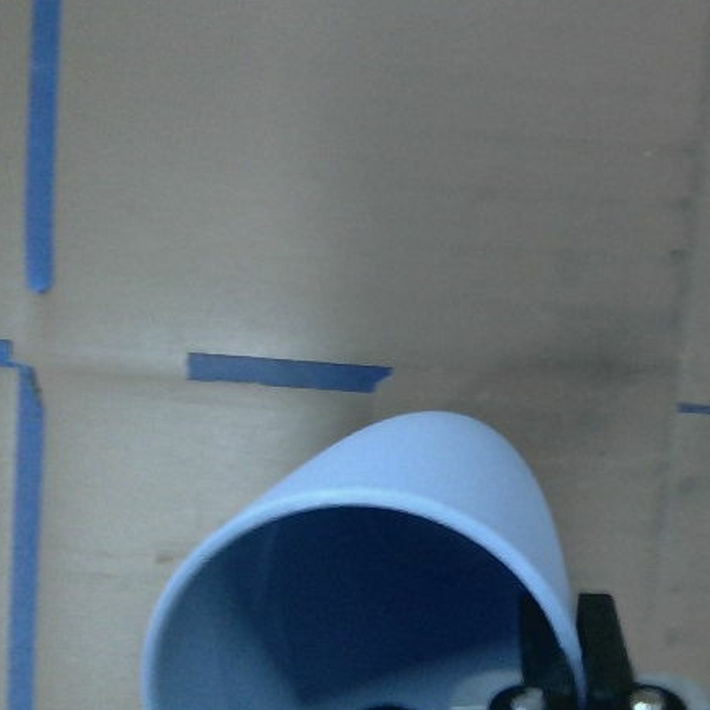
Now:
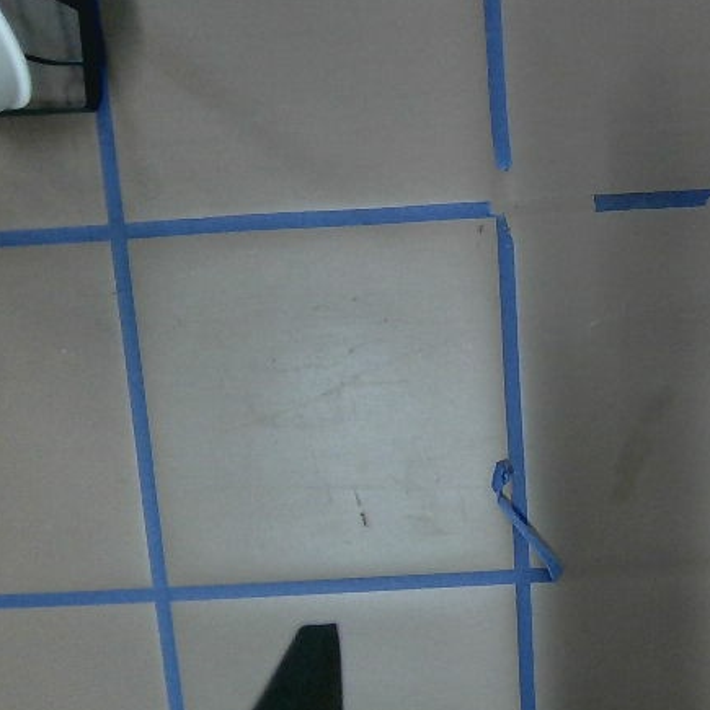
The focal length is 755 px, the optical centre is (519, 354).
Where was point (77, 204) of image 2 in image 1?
out of view
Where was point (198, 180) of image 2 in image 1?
out of view
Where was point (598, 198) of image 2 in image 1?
[195, 358]
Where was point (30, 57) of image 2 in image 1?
out of view
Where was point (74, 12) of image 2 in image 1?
out of view
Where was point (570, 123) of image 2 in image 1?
[155, 229]
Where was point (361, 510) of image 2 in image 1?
out of view
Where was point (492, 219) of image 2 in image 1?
[11, 370]
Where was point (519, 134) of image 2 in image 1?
[67, 237]
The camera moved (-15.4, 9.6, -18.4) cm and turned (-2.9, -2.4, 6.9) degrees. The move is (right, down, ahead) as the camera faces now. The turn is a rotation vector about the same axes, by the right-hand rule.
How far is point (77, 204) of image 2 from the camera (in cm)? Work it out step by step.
Same point in image 1: out of view, so can't triangulate
Depth ≈ 46.2 cm
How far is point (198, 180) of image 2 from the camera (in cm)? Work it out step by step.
Same point in image 1: out of view, so can't triangulate
Depth ≈ 46.1 cm
